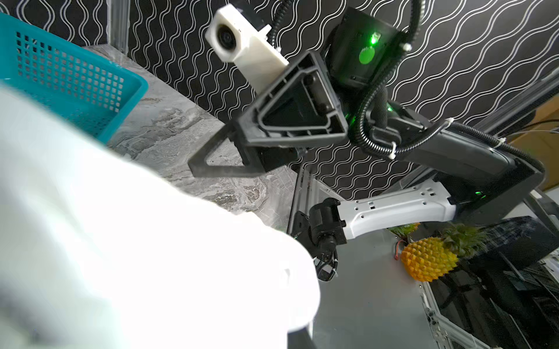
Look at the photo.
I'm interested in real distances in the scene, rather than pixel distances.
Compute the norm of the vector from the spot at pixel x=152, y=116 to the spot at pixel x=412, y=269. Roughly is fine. Roughly 91 centimeters
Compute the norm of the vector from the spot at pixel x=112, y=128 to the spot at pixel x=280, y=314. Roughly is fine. Roughly 39 centimeters
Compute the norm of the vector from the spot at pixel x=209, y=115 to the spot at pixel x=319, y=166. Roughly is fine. Roughly 41 centimeters
